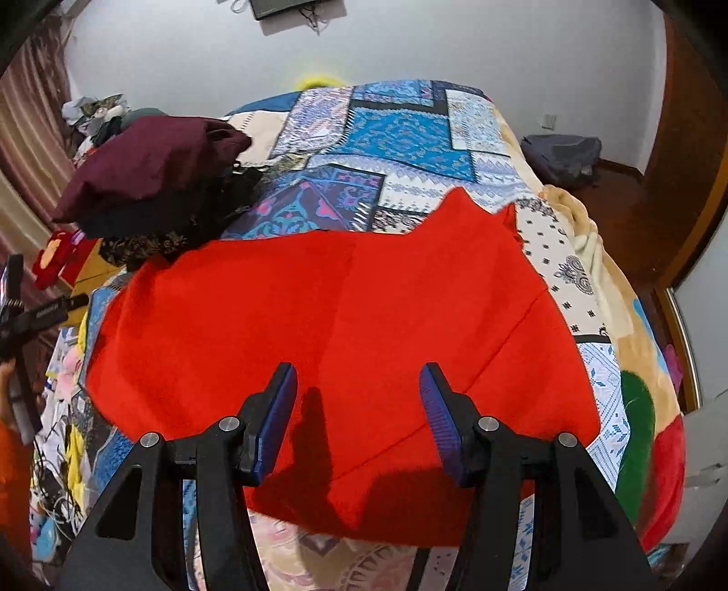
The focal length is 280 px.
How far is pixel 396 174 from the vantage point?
1.204 ft

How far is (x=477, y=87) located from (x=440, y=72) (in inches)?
7.77

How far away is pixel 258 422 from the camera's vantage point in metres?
0.077

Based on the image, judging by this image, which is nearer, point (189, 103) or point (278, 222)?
point (278, 222)

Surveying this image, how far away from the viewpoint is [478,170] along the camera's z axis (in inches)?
15.72

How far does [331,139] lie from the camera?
50.3 cm

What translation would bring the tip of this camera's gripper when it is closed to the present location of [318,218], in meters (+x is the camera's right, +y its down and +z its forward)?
(-0.045, -0.135, 0.196)

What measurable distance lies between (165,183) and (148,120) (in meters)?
0.281

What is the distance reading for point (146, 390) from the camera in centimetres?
15.8

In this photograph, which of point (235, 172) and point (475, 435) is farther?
point (235, 172)

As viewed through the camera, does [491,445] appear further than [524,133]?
No

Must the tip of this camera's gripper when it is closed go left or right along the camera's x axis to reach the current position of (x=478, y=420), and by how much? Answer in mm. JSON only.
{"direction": "right", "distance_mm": 36}

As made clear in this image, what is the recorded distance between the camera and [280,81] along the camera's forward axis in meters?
1.055

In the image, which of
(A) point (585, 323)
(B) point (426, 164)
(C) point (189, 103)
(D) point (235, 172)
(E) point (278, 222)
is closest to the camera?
(A) point (585, 323)

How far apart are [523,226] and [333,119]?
476 millimetres

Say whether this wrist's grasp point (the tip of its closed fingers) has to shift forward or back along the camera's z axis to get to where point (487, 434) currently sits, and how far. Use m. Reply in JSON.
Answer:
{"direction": "back", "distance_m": 0.062}

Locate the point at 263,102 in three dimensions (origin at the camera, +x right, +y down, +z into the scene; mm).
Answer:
(-255, -555, 606)

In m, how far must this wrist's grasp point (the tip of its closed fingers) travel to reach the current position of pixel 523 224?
0.232

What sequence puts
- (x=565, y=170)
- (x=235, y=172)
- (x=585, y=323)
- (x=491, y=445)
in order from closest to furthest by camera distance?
(x=491, y=445)
(x=585, y=323)
(x=235, y=172)
(x=565, y=170)

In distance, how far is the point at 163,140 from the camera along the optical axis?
9.18 inches

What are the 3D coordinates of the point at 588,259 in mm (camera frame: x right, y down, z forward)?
(241, -43, 212)

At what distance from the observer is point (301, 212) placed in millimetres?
332

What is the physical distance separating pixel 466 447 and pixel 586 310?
0.172 metres

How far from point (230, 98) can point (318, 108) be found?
103.5 cm

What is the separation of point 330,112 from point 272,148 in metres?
0.154

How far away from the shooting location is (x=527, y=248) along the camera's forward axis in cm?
21.6

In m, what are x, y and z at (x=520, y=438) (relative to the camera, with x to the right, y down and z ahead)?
(0.051, 0.042, 0.068)
